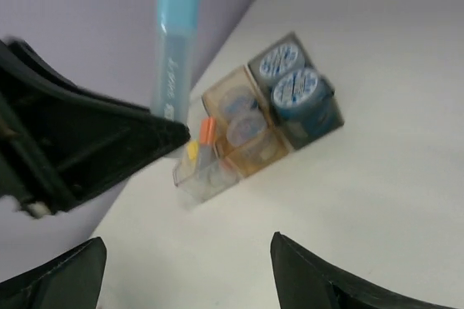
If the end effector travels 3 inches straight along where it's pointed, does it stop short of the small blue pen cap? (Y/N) Y
